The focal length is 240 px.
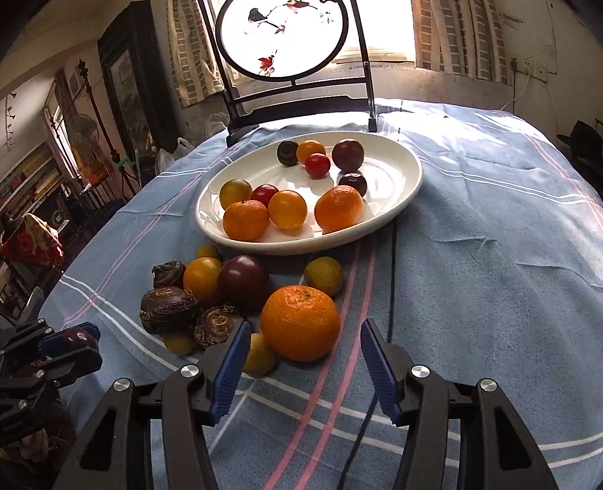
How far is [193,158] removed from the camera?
520mm

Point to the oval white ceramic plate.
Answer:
[400, 198]

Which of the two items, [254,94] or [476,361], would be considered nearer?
[476,361]

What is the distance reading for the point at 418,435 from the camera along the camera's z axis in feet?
0.14

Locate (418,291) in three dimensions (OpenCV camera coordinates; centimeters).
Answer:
(8.1, 3.1, 15.4)

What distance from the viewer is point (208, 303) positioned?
0.18m

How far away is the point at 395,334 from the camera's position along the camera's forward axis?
5.40 inches

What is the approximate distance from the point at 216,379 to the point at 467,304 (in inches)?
6.17

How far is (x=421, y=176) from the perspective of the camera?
0.20m

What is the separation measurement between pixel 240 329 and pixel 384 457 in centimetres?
9.5

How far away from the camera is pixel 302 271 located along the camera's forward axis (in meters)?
0.20

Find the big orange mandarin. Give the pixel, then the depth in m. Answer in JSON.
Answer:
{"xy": [300, 322], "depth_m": 0.122}

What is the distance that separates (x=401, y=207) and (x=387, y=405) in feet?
0.49

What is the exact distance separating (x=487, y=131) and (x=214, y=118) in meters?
1.38

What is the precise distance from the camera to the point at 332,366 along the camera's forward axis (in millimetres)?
132

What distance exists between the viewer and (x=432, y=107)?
21.21 inches

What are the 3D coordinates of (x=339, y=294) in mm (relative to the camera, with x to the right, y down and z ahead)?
(27, 36, 173)

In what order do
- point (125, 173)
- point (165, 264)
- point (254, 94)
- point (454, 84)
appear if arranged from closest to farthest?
point (165, 264) < point (254, 94) < point (454, 84) < point (125, 173)

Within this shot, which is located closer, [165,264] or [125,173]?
[165,264]
